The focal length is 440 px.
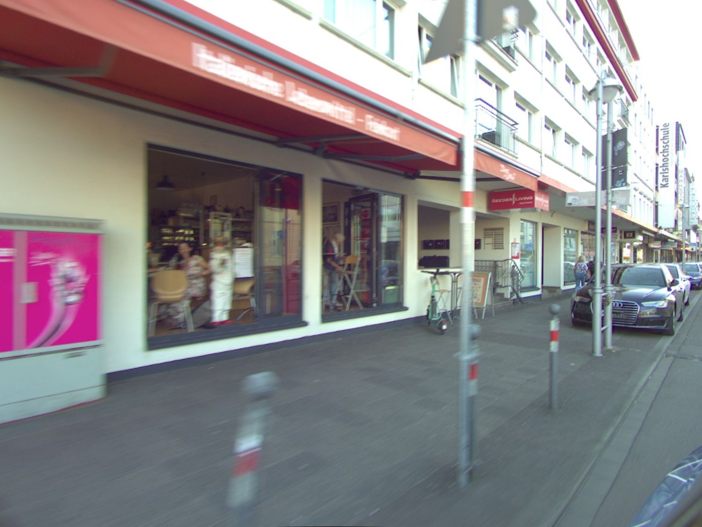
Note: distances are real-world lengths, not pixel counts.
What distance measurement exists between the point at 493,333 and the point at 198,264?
563 cm

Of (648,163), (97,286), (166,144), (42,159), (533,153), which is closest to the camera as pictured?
(42,159)

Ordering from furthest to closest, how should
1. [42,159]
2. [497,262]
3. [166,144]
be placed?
[497,262] > [166,144] > [42,159]

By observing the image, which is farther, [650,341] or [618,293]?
[650,341]

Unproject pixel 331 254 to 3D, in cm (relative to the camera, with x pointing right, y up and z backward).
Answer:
(-40, 17, -880)

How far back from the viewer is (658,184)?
42599 mm

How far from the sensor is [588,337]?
837 cm

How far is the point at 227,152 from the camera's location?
19.2 ft

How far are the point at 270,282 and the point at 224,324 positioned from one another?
4.60 ft

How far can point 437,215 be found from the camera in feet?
51.3

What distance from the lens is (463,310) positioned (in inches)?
445

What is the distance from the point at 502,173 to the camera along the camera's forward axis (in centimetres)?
640

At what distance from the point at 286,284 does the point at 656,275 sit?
8966 mm

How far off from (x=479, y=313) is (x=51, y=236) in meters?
9.85

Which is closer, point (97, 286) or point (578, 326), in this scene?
point (97, 286)

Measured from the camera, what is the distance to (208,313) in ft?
19.9

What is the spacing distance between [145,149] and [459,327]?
22.1 feet

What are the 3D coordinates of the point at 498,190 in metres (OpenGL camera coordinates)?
(4.09, 1.96, -12.26)

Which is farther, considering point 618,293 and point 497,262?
point 497,262

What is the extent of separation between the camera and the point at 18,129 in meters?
4.07

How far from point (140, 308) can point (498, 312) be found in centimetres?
934

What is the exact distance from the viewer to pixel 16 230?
3647 mm

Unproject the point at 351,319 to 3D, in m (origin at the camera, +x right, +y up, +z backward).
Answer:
(0.00, -0.97, -7.90)
